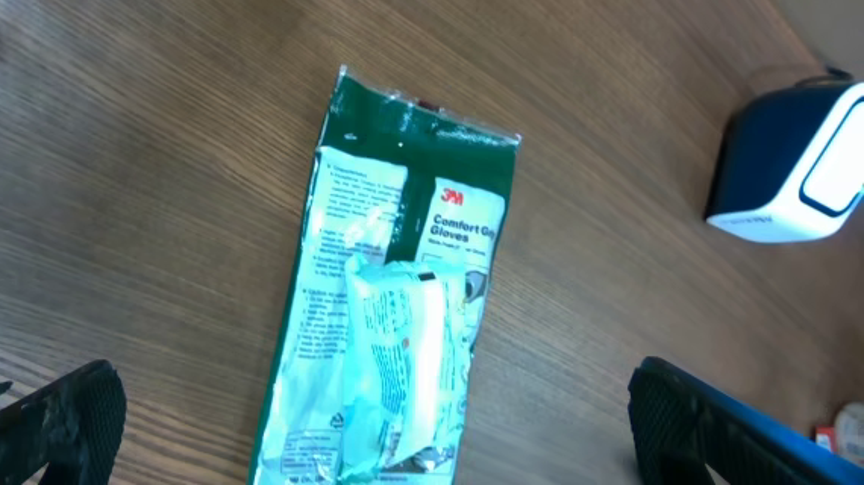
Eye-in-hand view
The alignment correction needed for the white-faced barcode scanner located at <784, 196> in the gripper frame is 30 centimeters right and 7 centimeters down.
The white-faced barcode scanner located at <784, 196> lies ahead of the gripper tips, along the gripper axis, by 26 centimeters.
